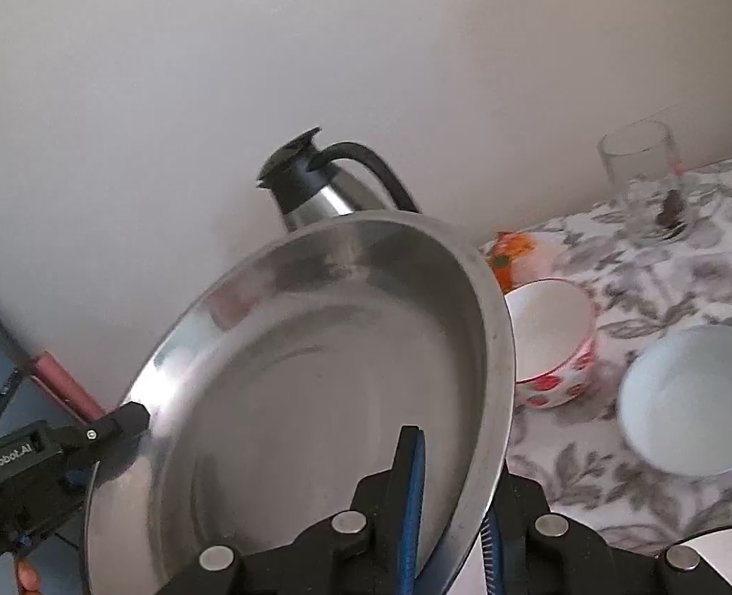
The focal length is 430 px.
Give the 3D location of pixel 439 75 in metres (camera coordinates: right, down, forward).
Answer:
(0.083, -0.283, 0.494)

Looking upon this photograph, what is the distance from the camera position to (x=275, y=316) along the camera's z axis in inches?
9.28

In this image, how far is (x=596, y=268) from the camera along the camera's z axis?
1.348 feet

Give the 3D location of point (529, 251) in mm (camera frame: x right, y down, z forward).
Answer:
(176, -52, 445)

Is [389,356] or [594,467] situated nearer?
[389,356]

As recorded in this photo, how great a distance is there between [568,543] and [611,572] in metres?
0.011

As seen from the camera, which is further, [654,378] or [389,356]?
[654,378]

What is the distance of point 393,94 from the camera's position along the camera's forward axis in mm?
526

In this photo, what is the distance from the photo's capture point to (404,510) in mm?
84

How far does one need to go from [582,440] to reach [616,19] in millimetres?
475

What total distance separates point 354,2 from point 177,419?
19.88 inches

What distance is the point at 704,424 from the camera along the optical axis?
216 millimetres

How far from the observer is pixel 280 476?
0.176 m

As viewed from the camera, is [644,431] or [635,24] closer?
[644,431]

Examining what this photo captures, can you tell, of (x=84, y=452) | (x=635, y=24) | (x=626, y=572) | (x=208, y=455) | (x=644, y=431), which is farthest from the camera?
(x=635, y=24)

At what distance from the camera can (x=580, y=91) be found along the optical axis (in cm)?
44.7

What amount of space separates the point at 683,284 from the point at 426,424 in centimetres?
32.3

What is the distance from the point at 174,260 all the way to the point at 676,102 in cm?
89.9

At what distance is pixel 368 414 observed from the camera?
6.51 inches

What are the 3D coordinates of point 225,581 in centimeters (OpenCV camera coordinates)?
(-2.8, 5.0, 6.4)

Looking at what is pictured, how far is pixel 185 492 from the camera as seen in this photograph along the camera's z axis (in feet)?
0.661

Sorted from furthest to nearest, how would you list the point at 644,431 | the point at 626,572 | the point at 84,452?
the point at 644,431
the point at 84,452
the point at 626,572

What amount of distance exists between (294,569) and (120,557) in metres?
0.168
